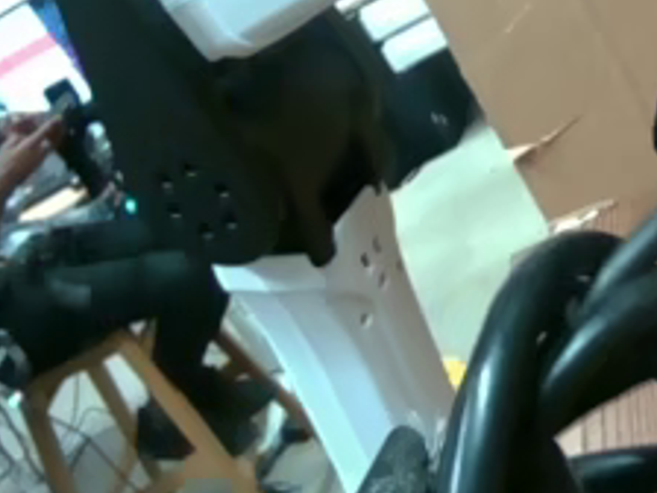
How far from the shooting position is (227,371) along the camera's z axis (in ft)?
7.02

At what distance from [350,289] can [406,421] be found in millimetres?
69

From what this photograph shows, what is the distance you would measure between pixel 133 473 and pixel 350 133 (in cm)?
207.7

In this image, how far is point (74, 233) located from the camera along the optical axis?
1.91 meters

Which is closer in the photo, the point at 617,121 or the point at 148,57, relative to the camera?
the point at 148,57

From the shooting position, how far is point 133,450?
7.331ft

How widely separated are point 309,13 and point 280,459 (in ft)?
6.94

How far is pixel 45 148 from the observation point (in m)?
2.09

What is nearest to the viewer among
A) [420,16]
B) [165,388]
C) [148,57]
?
[148,57]

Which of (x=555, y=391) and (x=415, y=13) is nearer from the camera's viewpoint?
(x=555, y=391)

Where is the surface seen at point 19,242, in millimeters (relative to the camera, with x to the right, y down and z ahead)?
(-546, -16, 1863)

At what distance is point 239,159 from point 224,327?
1.81m

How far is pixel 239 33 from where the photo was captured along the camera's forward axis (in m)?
0.32

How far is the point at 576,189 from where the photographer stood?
99.4 cm

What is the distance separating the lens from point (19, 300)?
1814 mm

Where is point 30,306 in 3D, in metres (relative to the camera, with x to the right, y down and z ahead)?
(-0.510, 0.098, 1.821)

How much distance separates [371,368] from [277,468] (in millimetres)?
2003

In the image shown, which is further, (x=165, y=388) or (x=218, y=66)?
(x=165, y=388)

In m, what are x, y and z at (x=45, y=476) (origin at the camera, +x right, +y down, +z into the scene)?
(-0.528, 0.434, 2.028)

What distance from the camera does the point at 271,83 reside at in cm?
34.6

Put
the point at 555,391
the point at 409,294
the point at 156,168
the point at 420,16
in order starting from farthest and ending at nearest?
the point at 420,16 > the point at 409,294 > the point at 156,168 > the point at 555,391

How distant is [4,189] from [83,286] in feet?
0.97

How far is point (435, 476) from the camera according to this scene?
8.3cm
